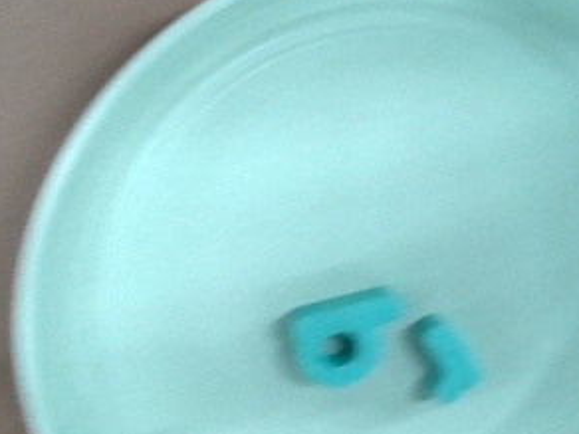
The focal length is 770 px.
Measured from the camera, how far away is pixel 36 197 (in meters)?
0.204

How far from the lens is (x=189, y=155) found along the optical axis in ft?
0.660

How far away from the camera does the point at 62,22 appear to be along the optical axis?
0.194m

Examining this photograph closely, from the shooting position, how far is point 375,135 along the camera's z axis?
8.30 inches

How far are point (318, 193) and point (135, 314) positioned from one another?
0.196 ft

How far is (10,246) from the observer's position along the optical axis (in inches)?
8.10

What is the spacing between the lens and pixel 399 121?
0.692ft

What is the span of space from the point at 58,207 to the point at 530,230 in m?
0.134

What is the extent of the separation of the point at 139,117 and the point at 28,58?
33 mm

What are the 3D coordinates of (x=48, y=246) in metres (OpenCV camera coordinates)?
(-0.056, 0.007, 0.182)

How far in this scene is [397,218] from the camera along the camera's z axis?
0.218 meters

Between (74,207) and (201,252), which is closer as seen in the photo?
(74,207)

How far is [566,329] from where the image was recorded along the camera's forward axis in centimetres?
23.7

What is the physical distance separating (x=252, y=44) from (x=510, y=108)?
75 millimetres

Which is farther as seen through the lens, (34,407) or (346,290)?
(346,290)

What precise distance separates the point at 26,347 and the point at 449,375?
0.119 meters

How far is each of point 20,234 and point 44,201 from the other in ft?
0.113

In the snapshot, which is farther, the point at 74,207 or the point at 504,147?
the point at 504,147

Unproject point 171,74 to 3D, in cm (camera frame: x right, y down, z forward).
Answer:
(-2.8, -3.4, 18.4)

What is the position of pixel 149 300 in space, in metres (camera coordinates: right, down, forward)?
(-0.038, 0.023, 0.210)

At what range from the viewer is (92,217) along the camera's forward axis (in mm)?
192
